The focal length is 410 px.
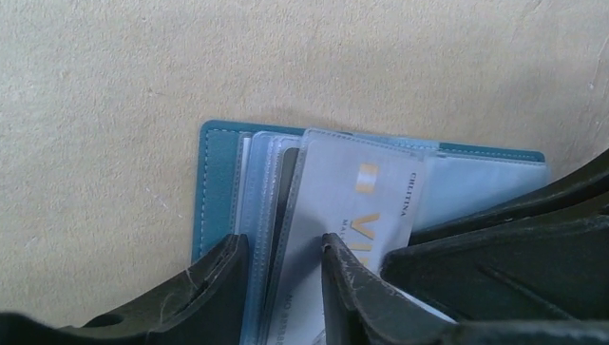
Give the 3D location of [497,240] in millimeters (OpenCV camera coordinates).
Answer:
(68, 24, 143)

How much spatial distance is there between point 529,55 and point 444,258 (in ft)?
0.360

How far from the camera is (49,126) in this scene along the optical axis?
0.431ft

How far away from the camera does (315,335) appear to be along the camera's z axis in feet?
0.530

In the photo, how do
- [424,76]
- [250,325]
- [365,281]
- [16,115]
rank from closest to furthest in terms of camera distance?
[365,281] < [16,115] < [250,325] < [424,76]

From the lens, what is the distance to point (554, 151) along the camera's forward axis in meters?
0.205

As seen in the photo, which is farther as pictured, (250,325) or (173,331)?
(250,325)

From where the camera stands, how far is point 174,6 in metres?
0.138

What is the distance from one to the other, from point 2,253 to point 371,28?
0.155 m

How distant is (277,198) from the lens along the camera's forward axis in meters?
0.148

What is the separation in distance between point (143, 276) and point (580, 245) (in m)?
0.151

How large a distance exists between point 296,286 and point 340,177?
0.045 meters

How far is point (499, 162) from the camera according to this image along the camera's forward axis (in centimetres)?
17.6

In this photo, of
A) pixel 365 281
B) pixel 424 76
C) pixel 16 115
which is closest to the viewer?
pixel 365 281

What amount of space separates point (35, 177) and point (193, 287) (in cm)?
7.9

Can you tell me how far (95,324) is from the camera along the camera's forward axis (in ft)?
0.233

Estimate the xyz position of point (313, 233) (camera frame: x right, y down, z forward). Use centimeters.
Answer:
(0.3, 2.3, 15.2)

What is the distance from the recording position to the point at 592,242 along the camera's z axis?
131 mm

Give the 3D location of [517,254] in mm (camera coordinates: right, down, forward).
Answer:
(74, 29, 142)

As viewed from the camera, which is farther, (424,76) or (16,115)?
(424,76)

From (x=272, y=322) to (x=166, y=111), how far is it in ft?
0.285

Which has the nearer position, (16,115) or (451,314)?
(16,115)

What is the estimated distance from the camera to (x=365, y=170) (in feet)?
0.503
